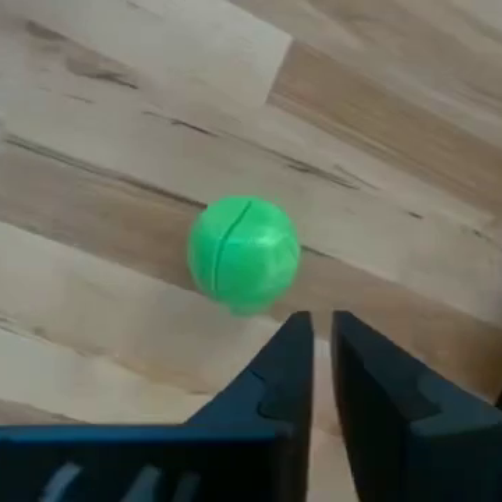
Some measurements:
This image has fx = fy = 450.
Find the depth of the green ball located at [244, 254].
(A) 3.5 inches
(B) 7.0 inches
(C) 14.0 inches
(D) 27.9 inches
B
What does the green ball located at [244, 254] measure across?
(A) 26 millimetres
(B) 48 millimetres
B
